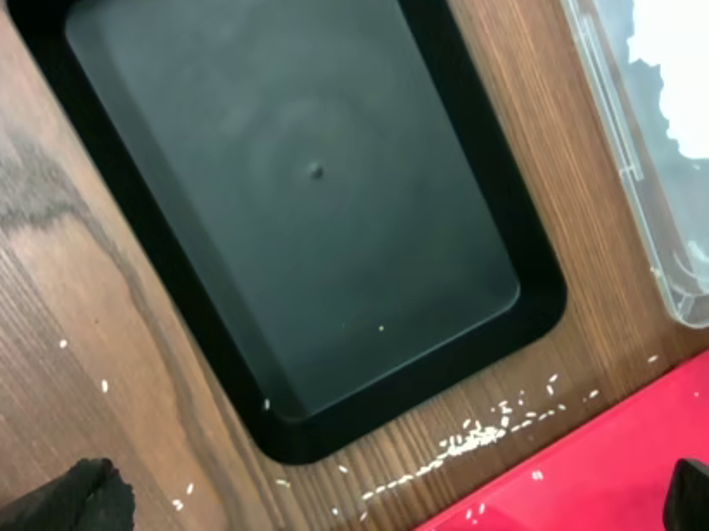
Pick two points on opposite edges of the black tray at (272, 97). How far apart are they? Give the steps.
True size ≈ 20.7 cm
Edges: (138, 233), (466, 51)
Apparent size = √((466 − 138)² + (233 − 51)²) = 375 px
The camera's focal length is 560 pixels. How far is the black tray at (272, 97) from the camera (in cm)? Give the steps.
Depth = focal length × true size / apparent size = 560 × 20.7 / 375 = 30.9 cm
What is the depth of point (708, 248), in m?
0.35
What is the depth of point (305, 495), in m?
0.34
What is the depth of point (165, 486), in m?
0.32
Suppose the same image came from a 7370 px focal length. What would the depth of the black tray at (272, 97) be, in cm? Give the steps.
Depth = focal length × true size / apparent size = 7370 × 20.7 / 375 = 406.8 cm
